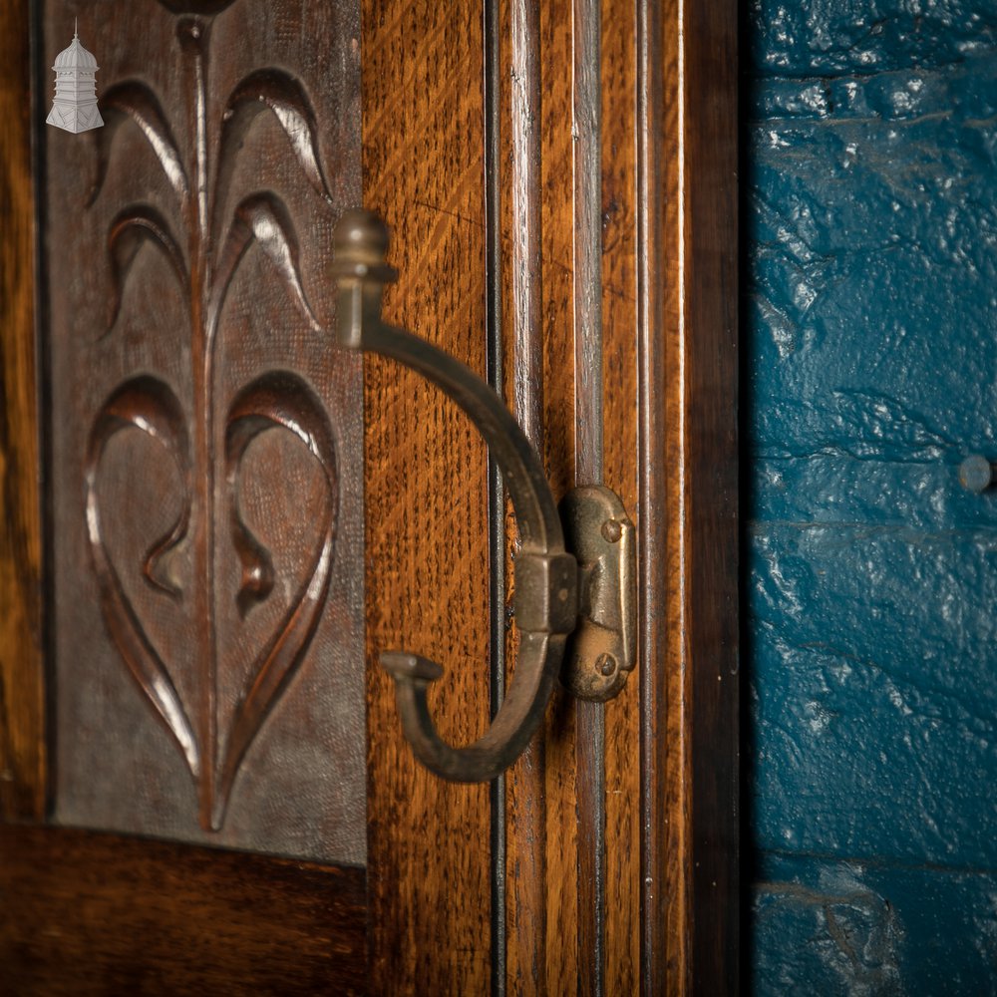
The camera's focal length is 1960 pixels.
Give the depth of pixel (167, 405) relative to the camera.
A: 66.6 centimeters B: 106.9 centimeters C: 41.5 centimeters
A: 66.6 centimeters
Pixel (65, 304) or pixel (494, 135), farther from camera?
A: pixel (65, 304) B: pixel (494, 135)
A: pixel (65, 304)
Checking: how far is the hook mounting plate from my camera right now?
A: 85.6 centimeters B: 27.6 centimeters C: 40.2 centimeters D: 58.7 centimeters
D: 58.7 centimeters
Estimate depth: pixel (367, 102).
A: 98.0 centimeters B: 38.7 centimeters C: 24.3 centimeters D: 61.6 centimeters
D: 61.6 centimeters
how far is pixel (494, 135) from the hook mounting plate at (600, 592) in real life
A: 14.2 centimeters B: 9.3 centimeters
A: 14.2 centimeters
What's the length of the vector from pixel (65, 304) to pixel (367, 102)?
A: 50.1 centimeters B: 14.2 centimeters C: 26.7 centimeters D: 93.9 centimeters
B: 14.2 centimeters
